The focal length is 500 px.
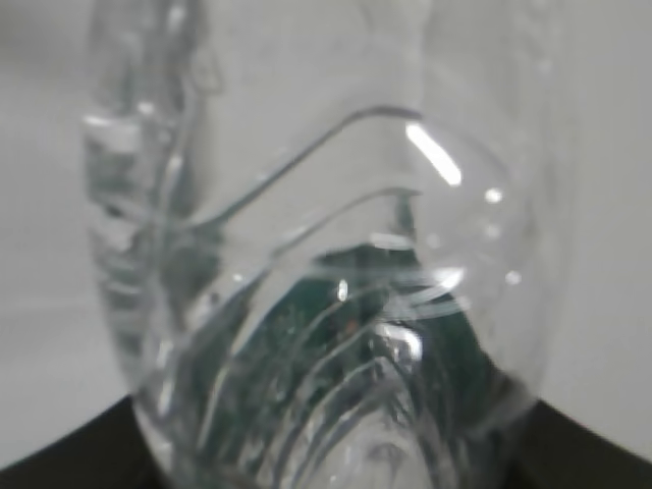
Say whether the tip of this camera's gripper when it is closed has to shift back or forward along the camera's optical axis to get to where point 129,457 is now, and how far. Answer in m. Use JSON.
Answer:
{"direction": "back", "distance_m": 0.057}

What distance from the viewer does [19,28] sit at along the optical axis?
0.724 feet

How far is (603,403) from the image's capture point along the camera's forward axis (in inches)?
14.41

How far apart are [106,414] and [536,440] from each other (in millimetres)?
63

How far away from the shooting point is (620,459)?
0.207ft

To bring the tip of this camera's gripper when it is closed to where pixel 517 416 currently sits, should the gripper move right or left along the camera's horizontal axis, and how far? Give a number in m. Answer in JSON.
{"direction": "right", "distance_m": 0.029}

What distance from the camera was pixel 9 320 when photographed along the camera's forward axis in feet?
0.820

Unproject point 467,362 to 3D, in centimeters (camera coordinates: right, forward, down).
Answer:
(2.6, 9.4, 2.6)

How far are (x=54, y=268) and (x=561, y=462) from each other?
0.267 meters

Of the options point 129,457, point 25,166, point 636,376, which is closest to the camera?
point 129,457

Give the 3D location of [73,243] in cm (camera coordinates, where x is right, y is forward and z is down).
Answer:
(-13.7, 27.2, 1.0)

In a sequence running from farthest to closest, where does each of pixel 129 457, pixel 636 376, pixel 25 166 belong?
pixel 636 376, pixel 25 166, pixel 129 457

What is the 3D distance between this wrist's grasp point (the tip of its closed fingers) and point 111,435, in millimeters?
58

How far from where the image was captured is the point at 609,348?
0.366m

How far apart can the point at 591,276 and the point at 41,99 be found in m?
0.367

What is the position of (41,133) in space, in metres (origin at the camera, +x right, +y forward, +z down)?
(-0.137, 0.241, -0.044)

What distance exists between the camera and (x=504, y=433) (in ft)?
0.232

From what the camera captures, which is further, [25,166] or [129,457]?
[25,166]

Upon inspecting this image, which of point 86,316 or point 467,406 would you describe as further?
point 86,316

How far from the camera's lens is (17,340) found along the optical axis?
257mm

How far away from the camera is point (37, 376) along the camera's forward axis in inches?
10.71

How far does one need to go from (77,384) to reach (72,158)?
13.5 centimetres

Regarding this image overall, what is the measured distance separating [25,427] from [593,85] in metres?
0.429

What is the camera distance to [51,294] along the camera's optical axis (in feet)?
0.877

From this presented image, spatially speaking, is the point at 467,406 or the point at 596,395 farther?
the point at 596,395

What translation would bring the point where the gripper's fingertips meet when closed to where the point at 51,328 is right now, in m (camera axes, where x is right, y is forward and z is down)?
(-0.148, 0.151, 0.030)

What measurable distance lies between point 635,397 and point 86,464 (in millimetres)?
400
